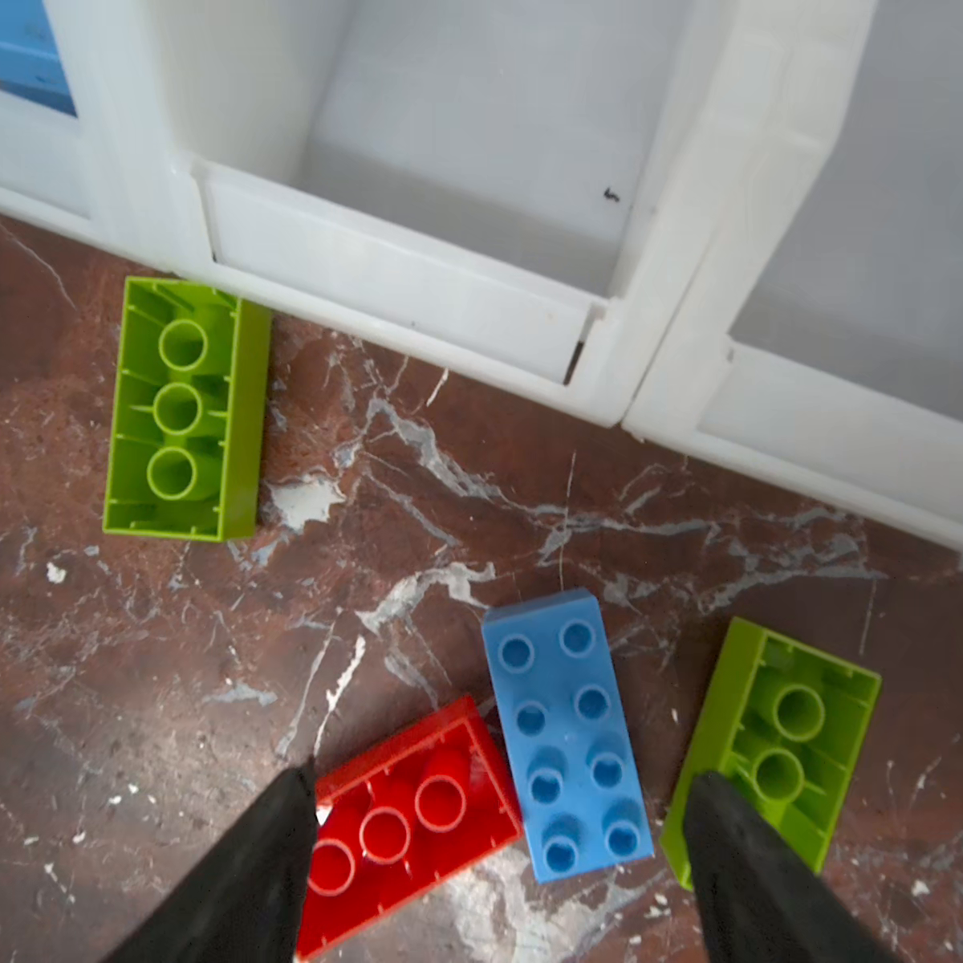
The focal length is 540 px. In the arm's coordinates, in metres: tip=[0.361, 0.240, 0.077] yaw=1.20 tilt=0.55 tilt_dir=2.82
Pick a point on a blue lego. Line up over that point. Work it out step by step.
Blue lego: at (547, 644)
Where the gripper would land: (491, 704)
Error right in the image: about 0.015 m
Error up in the image: about 0.014 m
Image right, in the arm's axes = (cos(yaw), sin(yaw)) = (cos(1.20), sin(1.20)) = (0.362, 0.932)
Image up, in the arm's axes = (-sin(yaw), cos(yaw)) = (-0.932, 0.362)
Move = error right * image right + error up * image up = 0.015 * (0.362, 0.932) + 0.014 * (-0.932, 0.362) = (-0.008, 0.019) m
Target = tip + move = (0.361, 0.240) + (-0.008, 0.019) = (0.353, 0.259) m
Length of the move = sqrt((-0.008)^2 + 0.019^2) = 0.021 m
Already lined up (within 0.02 m)? 0.021 >= 0.02, so no
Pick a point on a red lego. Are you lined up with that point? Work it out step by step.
Red lego: at (424, 800)
Where the gripper would land: (491, 704)
Error right in the image: about -0.018 m
Error up in the image: about -0.024 m
Image right, in the arm's axes = (cos(yaw), sin(yaw)) = (cos(1.20), sin(1.20)) = (0.362, 0.932)
Image up, in the arm's axes = (-sin(yaw), cos(yaw)) = (-0.932, 0.362)
Move = error right * image right + error up * image up = -0.018 * (0.362, 0.932) + (-0.024) * (-0.932, 0.362) = (0.016, -0.025) m
Target = tip + move = (0.361, 0.240) + (0.016, -0.025) = (0.377, 0.215) m
Length of the move = sqrt(0.016^2 + (-0.025)^2) = 0.030 m
Lined up (within 0.02 m)? 0.030 >= 0.02, so no
